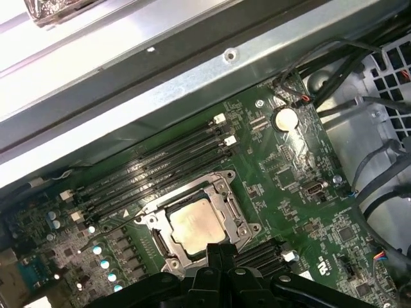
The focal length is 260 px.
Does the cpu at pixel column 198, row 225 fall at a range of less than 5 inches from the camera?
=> no
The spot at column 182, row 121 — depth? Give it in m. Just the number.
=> 0.231
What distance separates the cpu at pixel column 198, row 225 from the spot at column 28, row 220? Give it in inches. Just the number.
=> 6.4
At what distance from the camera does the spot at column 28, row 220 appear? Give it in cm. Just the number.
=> 23.9
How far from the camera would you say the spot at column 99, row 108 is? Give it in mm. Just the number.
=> 83
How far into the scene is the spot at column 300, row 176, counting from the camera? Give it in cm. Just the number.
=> 23.9
